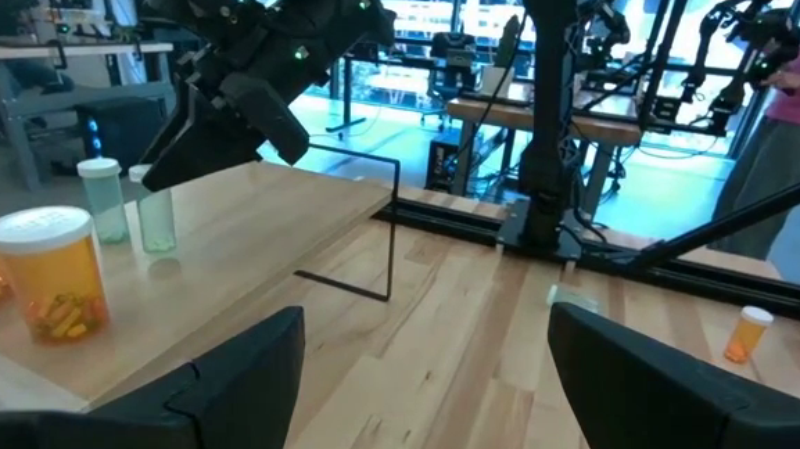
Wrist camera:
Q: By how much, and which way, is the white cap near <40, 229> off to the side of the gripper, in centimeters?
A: Left 18.4 cm.
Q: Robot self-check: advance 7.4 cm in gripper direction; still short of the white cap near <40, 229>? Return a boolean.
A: True
